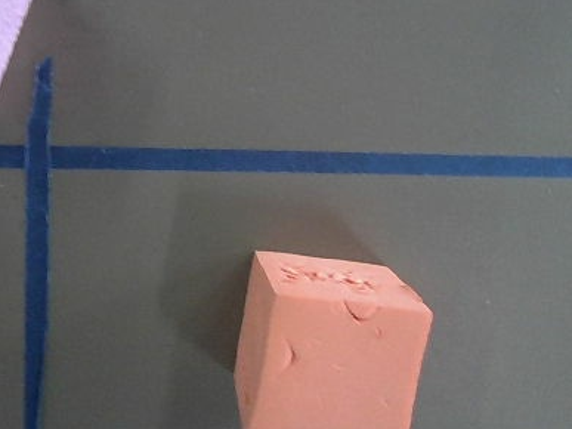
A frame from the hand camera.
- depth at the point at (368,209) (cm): 31
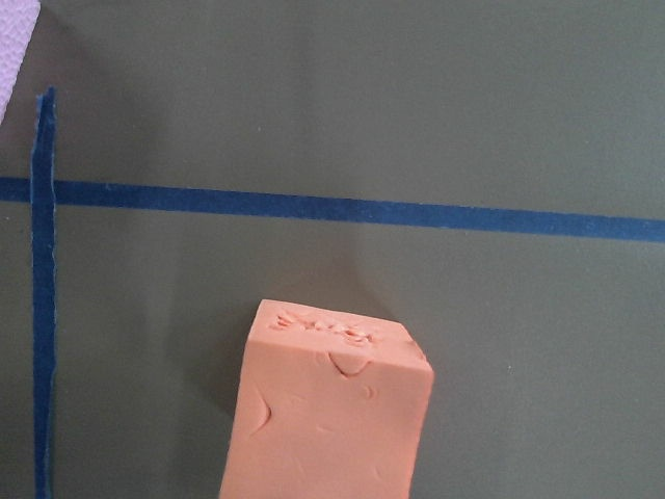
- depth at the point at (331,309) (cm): 21
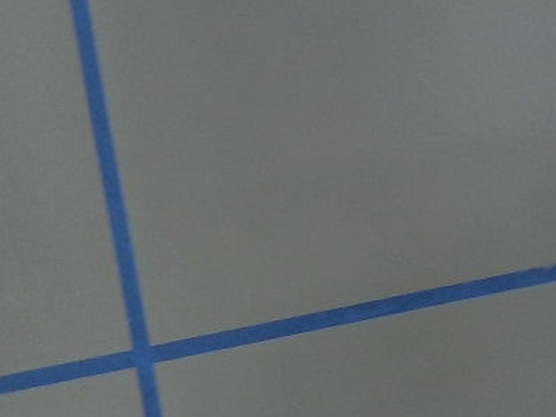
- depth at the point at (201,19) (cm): 38
